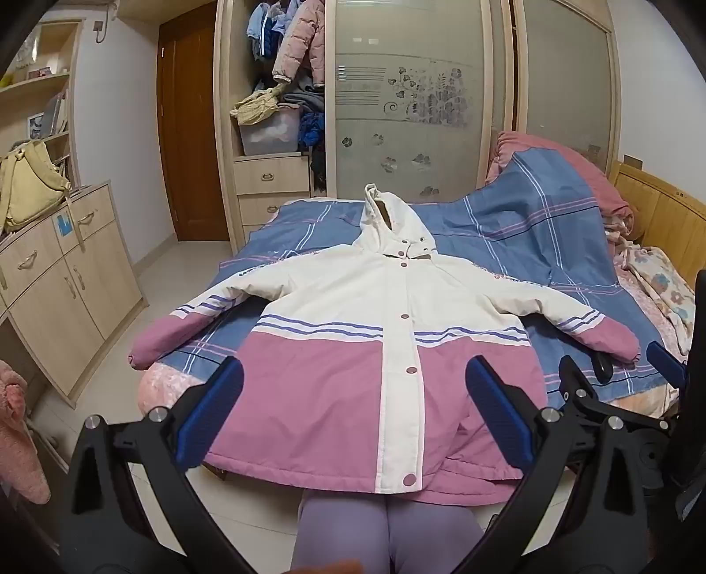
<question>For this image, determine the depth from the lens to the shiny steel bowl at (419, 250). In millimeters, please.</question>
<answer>There isn't a shiny steel bowl in this view.</answer>
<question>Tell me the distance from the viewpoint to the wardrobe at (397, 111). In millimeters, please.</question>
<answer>~1081 millimeters</answer>
